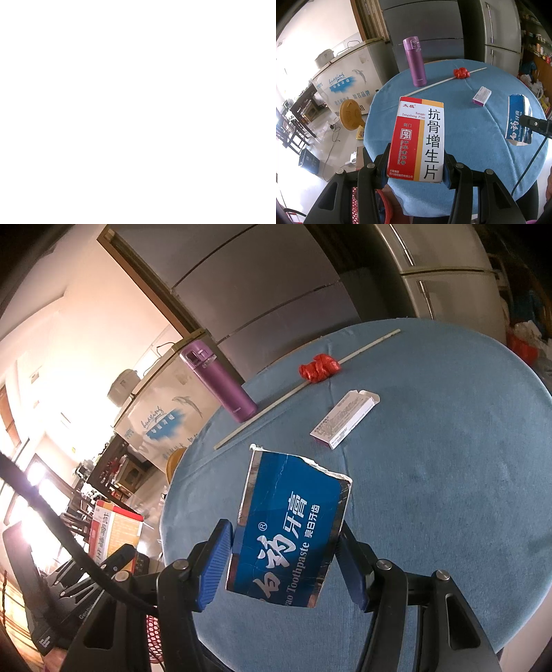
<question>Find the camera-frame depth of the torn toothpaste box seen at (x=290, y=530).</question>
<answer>10.0cm</answer>
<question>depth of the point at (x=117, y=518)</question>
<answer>17.1cm</answer>
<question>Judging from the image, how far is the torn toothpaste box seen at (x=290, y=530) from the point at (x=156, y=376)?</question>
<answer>121.4cm</answer>
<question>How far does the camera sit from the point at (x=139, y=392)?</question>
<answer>104.7cm</answer>
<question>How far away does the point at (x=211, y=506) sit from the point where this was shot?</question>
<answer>35.8cm</answer>
